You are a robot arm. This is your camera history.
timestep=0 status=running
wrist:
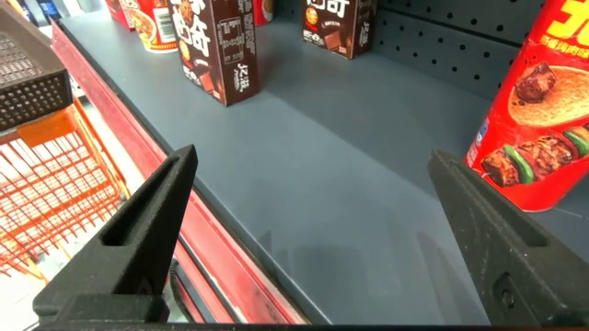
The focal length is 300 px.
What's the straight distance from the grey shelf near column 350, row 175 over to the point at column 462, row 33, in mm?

about 223 mm

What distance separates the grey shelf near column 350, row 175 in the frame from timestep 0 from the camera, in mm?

about 262 mm

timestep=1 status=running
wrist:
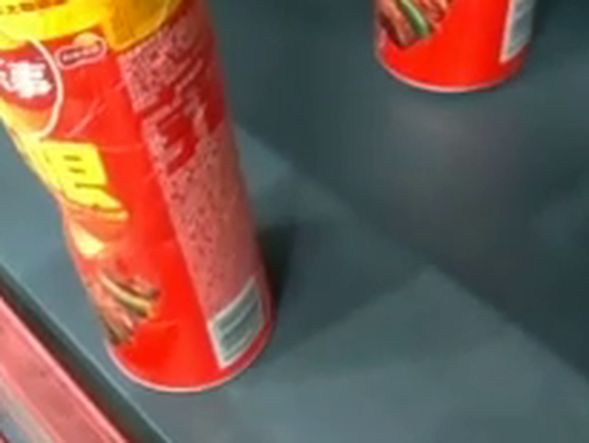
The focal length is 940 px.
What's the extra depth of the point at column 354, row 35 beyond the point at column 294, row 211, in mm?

about 63 mm

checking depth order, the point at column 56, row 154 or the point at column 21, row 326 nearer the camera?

the point at column 56, row 154

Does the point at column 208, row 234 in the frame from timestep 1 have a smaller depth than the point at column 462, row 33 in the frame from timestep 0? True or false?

true

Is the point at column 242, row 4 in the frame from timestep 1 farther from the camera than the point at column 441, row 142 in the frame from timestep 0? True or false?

true

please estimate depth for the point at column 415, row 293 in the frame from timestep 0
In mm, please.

about 189 mm

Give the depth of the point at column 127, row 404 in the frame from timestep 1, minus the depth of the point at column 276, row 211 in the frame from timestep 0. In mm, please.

115 mm

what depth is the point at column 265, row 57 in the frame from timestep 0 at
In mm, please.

about 419 mm

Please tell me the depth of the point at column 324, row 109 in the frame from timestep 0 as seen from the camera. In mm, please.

about 330 mm

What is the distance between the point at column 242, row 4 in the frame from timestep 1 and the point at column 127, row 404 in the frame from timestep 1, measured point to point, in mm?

about 231 mm

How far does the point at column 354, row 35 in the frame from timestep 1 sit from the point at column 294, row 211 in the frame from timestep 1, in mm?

about 108 mm

